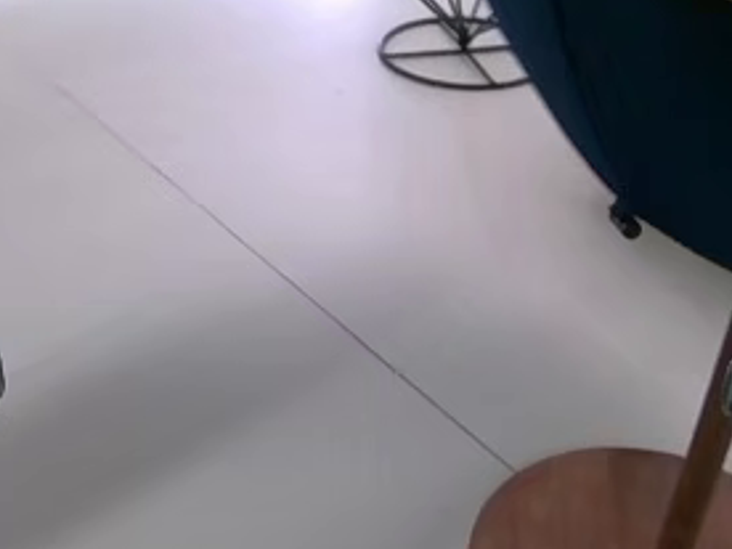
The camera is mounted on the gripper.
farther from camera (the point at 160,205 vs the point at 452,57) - The point at 452,57.
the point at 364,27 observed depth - 0.833 meters.
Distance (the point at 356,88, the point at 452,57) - 0.094 meters.
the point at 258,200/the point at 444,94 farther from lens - The point at 444,94.
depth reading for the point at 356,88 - 0.749 meters.
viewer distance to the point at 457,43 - 0.823 meters.
